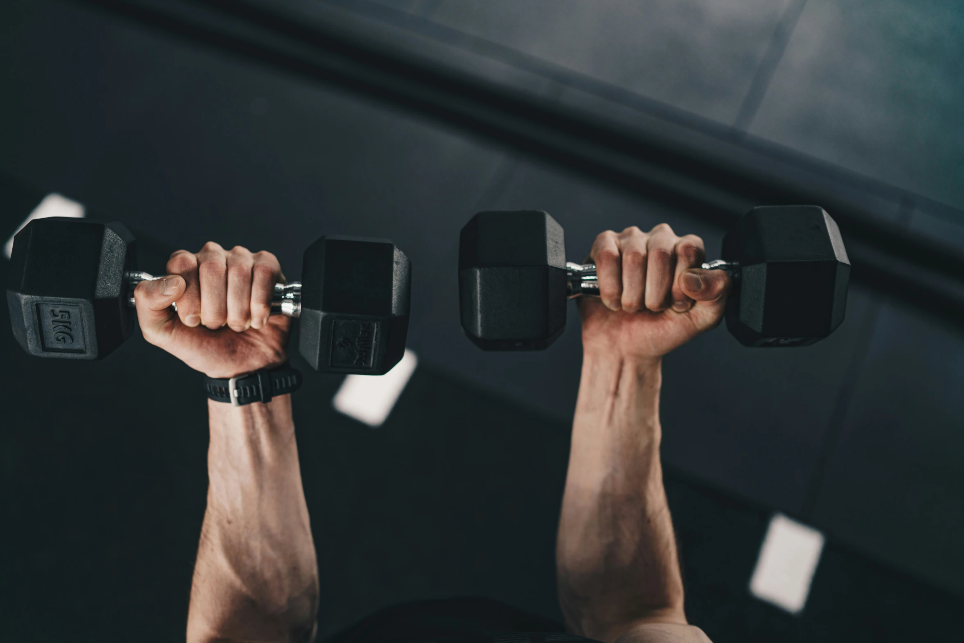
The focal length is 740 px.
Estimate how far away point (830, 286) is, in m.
0.429
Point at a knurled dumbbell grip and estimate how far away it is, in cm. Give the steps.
Position in the image: (279, 295)
Edge pixels: (126, 279), (300, 301)
Span in pixels = sqrt((300 - 126)**2 + (301 - 279)**2) = 175 px
Real span ~ 10.5 cm
Distance from the camera = focal length * real span / span in pixels = 740 * 10.5 / 175 = 44.4 cm
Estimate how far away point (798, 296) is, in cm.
42.7
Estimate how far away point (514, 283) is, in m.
0.437
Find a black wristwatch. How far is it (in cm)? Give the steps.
Position in the image: (254, 386)
Edge pixels: (204, 391), (301, 378)
Span in pixels = sqrt((301 - 204)**2 + (391 - 378)**2) = 98 px
Real span ~ 6.3 cm
Distance from the camera = focal length * real span / span in pixels = 740 * 6.3 / 98 = 47.6 cm
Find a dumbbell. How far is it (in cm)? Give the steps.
Position in the image: (105, 278)
Edge pixels: (10, 283), (406, 306)
Span in pixels = sqrt((406 - 10)**2 + (306 - 283)**2) = 397 px
Real span ~ 23.0 cm
Distance from the camera = focal length * real span / span in pixels = 740 * 23.0 / 397 = 42.9 cm
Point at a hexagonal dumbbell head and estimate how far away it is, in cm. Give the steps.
Position in the image: (512, 279)
Edge pixels: (511, 212), (514, 349)
Span in pixels = sqrt((514 - 511)**2 + (349 - 212)**2) = 137 px
Real span ~ 8.1 cm
Distance from the camera = focal length * real span / span in pixels = 740 * 8.1 / 137 = 43.8 cm
